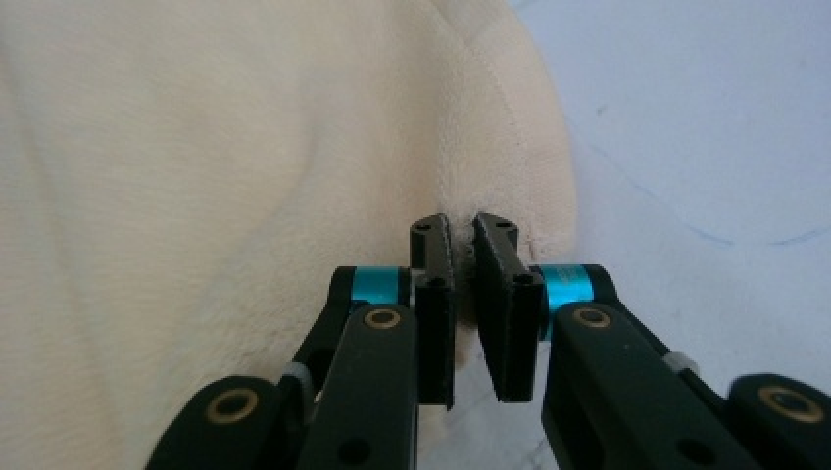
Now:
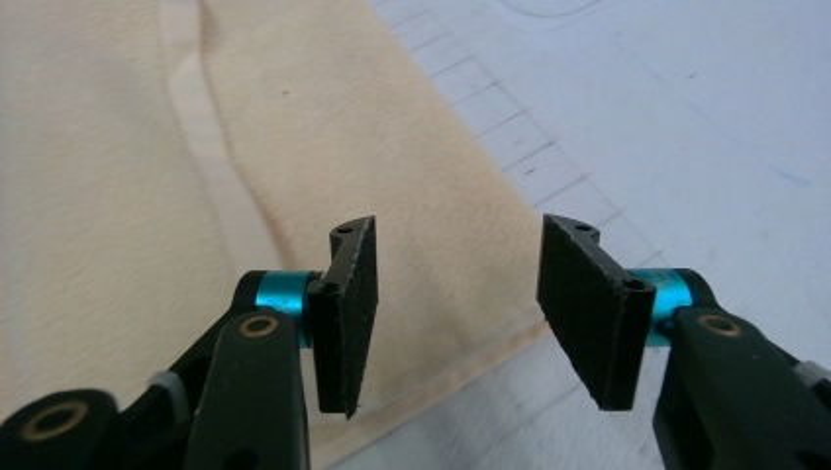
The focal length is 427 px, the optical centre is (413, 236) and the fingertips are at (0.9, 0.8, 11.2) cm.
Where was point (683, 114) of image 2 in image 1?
[588, 161]
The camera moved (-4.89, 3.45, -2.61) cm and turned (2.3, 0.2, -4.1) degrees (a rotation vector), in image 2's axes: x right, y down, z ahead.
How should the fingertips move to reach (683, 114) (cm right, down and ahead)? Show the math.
In image 1: (588, 161)
Lens distortion: small
With the camera's turn undone = (588, 161) rotated by (-2.3, -0.2, 4.1) degrees = (590, 191)
Disparity in x = 590 - 683 = -93 px
Pixels from centre = 590 - 413 = 177 px
Depth = (focal length * move right - pixels from centre * move ahead) / disparity = (427 * (-4.89) - 177 * (-2.61)) / (-93) = (-2088.03 - (-461.97)) / (-93) = -1626.06 / (-93) = 17.5 cm
Right of the camera = (x - centre x) * depth / focal length = (683 - 413) * 17.5 / 427 = 11.1 cm
Down from the camera = (y - centre y) * depth / focal length = (114 - 236) * 17.5 / 427 = -5.0 cm
From the fingertips = (right, down, depth) - fingertips = (11.1, -5.0, 17.5) - (0.9, 0.8, 11.2) = (10.2, -5.8, 6.3) cm
Would the fingertips close on that exact spot? no
